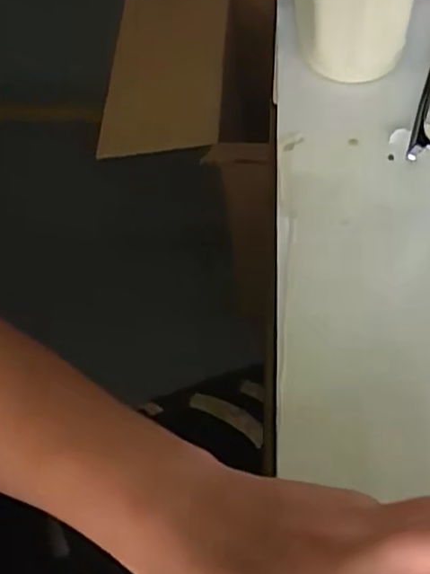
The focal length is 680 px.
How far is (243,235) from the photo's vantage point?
5.058 feet

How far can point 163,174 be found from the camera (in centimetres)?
143.7

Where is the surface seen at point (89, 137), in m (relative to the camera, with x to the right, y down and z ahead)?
(-0.247, -0.302, 1.425)

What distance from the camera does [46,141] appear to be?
1.468 meters

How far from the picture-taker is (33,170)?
1533 millimetres

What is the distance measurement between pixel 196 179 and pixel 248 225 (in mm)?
163

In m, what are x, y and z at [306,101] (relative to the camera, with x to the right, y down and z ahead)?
(0.059, -0.117, 0.422)

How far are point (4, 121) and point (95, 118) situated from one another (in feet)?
0.715

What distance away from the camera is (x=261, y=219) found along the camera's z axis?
59.00 inches

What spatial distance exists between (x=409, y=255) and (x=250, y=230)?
1.165 meters

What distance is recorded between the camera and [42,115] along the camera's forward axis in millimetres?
1429

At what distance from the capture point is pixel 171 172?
145.0 centimetres

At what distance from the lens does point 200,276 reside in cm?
163.3

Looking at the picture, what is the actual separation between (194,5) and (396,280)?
2.365 feet

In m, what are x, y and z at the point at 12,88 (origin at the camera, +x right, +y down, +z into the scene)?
(-0.394, -0.394, 1.418)

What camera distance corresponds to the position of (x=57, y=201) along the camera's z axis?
1595mm
